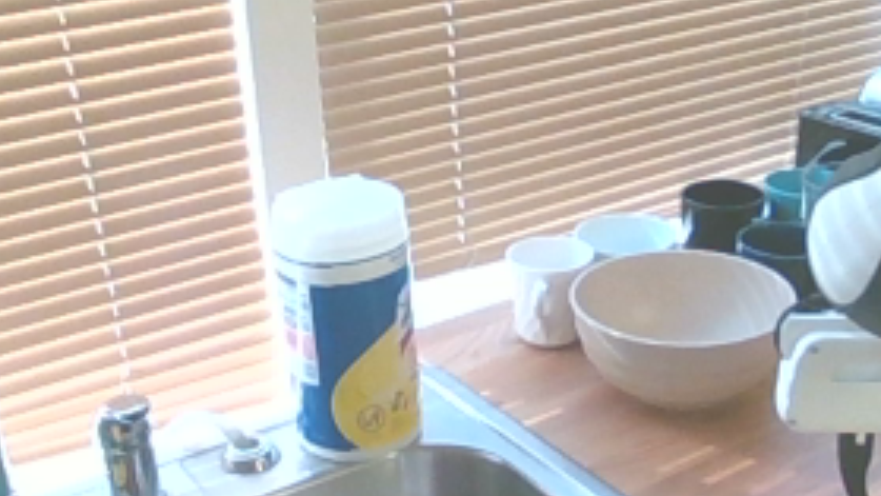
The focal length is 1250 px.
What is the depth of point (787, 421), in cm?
84.4
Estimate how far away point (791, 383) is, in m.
0.83
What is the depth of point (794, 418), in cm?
84.2
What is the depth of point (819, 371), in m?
0.83
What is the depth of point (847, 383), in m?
0.83
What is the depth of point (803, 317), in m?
0.83
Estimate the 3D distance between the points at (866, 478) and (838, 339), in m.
0.11
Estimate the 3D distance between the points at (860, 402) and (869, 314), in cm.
18.5
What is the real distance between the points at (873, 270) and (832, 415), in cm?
21.4
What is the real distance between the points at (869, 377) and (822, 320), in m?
0.05
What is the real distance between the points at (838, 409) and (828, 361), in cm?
3.6
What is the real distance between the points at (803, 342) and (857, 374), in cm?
4.3
